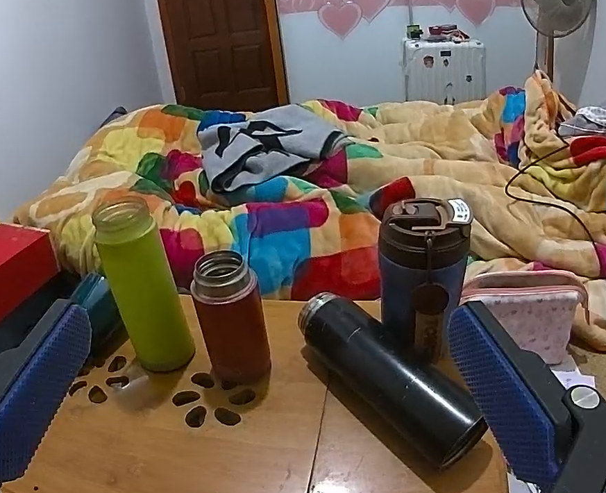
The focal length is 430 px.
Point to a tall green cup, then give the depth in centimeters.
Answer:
(141, 286), 36.9 centimeters

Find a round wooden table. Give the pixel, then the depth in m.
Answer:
(205,481), 0.315 m

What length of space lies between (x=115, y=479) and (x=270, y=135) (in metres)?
0.830

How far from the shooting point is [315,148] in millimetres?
942

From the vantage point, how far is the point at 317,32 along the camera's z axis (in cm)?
207.0

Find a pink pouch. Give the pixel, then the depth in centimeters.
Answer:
[529, 302], 54.0 centimeters

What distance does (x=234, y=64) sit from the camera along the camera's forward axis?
2737 mm

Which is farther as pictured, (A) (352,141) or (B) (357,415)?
(A) (352,141)

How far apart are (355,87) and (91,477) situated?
2231mm

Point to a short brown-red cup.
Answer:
(229,315)

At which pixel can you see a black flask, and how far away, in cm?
(389, 377), 34.2 cm

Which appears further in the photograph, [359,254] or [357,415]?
[359,254]

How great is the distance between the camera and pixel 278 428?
0.363 m

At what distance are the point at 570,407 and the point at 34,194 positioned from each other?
2.024 metres

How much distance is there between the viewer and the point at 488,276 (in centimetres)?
58.6

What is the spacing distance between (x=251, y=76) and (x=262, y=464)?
2.809 meters

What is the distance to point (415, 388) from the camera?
32.5 centimetres

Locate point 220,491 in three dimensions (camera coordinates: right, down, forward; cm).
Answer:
(-6.2, 20.4, 30.8)

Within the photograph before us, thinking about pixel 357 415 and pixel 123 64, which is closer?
pixel 357 415

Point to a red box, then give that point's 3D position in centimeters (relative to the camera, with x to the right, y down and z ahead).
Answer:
[12, 272], at (-50.5, 6.3, 63.1)

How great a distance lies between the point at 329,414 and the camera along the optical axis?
14.67 inches

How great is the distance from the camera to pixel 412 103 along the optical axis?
125.8 cm

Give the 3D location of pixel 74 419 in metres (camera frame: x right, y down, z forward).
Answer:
(-0.223, 0.183, 0.366)
